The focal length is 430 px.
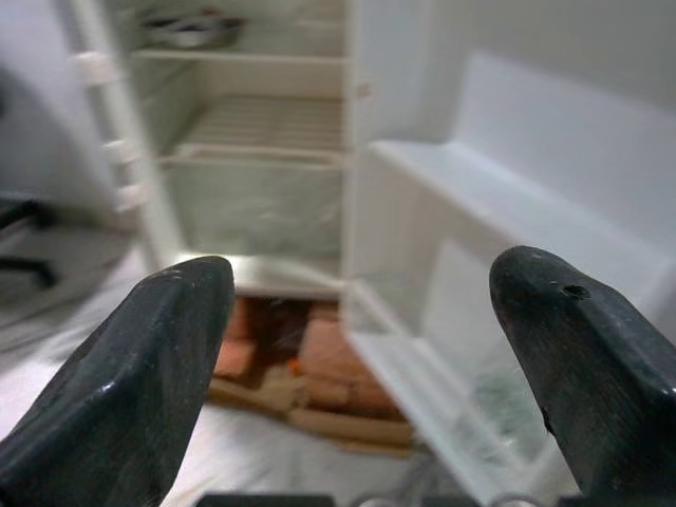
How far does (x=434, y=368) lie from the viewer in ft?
1.973

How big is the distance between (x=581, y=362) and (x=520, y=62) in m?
0.387

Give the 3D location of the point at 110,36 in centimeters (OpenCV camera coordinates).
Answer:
(-33.1, -31.2, 61.8)

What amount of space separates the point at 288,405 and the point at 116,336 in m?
0.879

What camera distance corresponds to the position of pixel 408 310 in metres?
0.655

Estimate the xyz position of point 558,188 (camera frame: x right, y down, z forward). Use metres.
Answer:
(0.194, -0.057, 0.381)

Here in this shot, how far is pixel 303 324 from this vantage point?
1046 millimetres

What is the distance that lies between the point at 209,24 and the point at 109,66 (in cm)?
18.0

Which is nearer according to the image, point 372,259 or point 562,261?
point 562,261

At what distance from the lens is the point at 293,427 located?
88.5cm

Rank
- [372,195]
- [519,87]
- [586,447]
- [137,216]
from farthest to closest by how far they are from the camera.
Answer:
[137,216] → [372,195] → [519,87] → [586,447]

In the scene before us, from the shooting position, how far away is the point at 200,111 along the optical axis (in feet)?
2.886

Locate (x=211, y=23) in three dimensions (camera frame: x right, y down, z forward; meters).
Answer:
(-0.212, -0.380, 0.710)

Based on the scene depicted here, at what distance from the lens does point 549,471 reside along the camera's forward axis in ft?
1.323

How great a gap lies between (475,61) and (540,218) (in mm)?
175

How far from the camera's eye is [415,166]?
44.3 centimetres

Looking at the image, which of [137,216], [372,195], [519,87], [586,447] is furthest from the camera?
[137,216]

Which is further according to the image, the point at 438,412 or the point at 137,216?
the point at 137,216

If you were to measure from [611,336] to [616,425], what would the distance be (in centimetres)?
1.3

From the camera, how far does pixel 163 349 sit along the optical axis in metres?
0.064

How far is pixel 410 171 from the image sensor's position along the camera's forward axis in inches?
17.76

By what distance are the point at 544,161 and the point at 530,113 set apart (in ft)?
0.147

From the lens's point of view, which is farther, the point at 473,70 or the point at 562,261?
the point at 473,70
